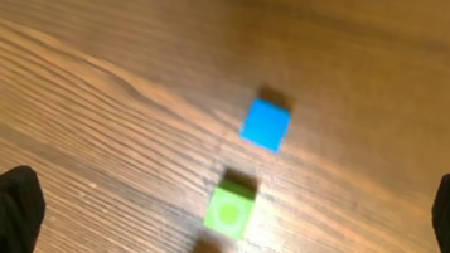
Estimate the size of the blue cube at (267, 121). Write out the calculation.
True size ~ 2.9 cm
Opposite edges: (257, 145), (275, 103)
Size in pixels = sqrt((275 - 257)**2 + (145 - 103)**2) = 46 px
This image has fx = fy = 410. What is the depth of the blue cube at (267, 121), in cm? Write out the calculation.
Distance = focal length * true size / size in pixels = 410 * 2.9 / 46 = 25.8 cm
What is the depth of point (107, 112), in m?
0.301
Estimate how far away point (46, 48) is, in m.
0.310
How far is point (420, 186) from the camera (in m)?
0.276
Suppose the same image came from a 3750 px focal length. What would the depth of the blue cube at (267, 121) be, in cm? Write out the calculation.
Distance = focal length * true size / size in pixels = 3750 * 2.9 / 46 = 236.4 cm
